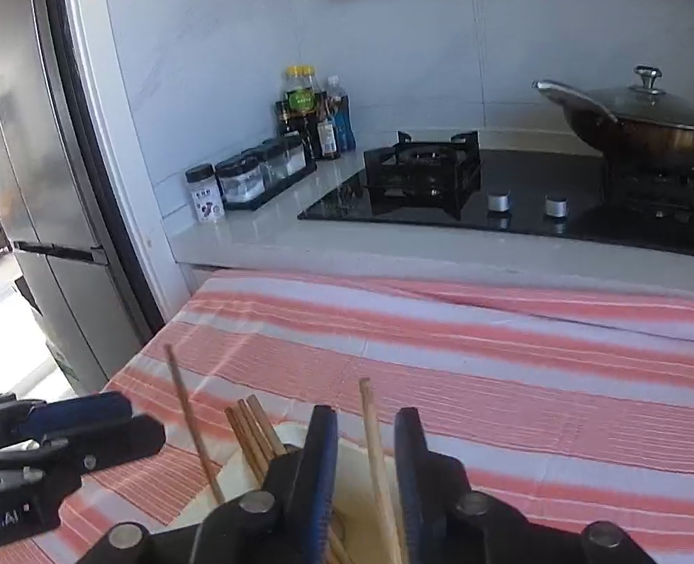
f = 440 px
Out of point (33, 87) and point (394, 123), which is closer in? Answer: point (33, 87)
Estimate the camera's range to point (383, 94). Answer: 41.0 inches
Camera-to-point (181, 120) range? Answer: 30.4 inches
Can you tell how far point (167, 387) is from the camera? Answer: 19.6 inches
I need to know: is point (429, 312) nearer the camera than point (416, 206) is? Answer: yes
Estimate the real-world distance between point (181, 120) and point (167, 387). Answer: 21.0 inches
